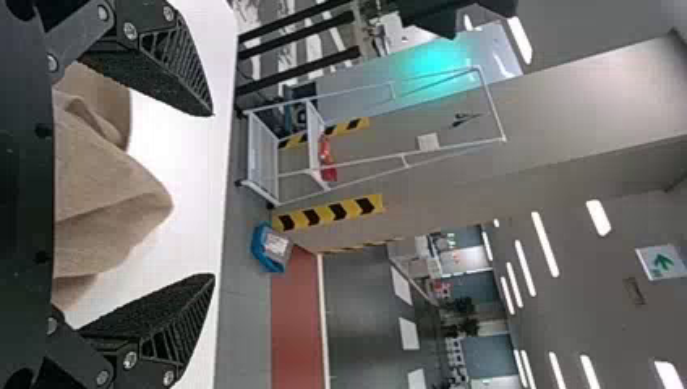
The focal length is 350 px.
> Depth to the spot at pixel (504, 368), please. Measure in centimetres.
I'd estimate 1299.9 cm.
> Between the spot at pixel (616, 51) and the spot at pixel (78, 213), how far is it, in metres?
2.802 m
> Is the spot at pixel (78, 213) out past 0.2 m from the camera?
yep
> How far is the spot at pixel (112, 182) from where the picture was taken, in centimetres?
Estimated at 33.3 cm.
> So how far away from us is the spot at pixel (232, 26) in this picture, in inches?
The depth is 30.6 in.
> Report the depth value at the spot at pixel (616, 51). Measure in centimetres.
I'd estimate 216.2 cm.
